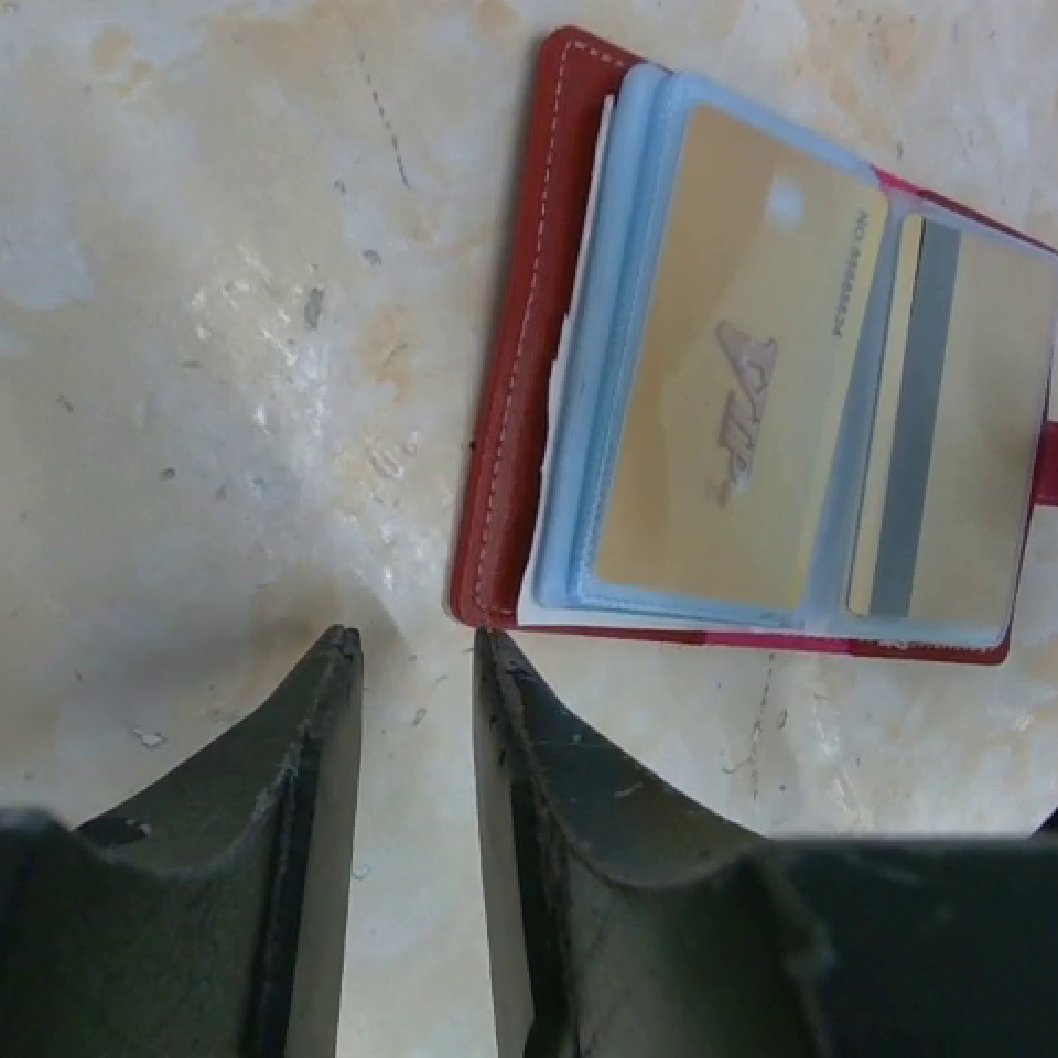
What's the depth of the tan card near (779, 221) in this frame (cm)?
Answer: 17.8 cm.
Longest visible extent of the tan card near (779, 221) (cm)?
Answer: 8.6 cm.
